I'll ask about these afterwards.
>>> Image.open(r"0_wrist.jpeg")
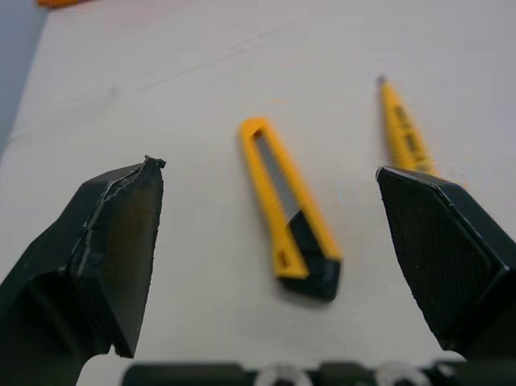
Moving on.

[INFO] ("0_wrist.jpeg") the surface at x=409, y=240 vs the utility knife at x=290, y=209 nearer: surface at x=409, y=240
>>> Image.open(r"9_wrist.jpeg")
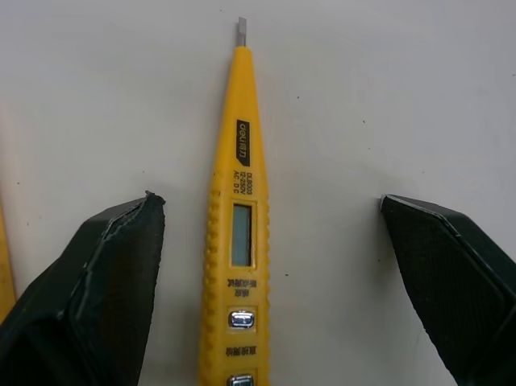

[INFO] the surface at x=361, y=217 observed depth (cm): 10.6
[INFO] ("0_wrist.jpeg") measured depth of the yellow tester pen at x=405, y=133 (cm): 22.5
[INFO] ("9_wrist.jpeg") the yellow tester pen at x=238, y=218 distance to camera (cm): 8.6
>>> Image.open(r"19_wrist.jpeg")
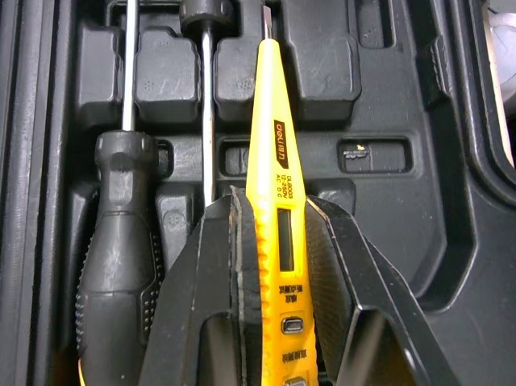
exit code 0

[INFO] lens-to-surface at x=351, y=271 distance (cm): 6.3
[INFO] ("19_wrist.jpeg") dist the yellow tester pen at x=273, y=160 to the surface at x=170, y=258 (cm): 4.3
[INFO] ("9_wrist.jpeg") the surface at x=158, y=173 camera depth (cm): 10.6
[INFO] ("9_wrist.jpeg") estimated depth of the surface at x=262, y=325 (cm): 8.0
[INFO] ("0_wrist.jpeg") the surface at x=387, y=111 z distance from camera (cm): 24.5
